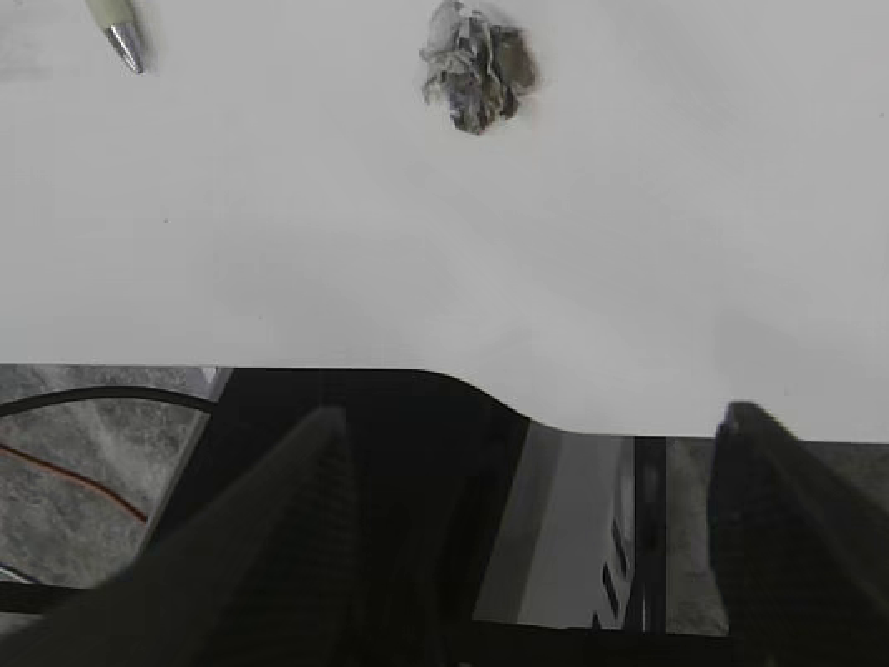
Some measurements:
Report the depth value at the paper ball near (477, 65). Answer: about 24.5 centimetres
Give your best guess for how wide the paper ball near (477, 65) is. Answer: about 3.7 centimetres
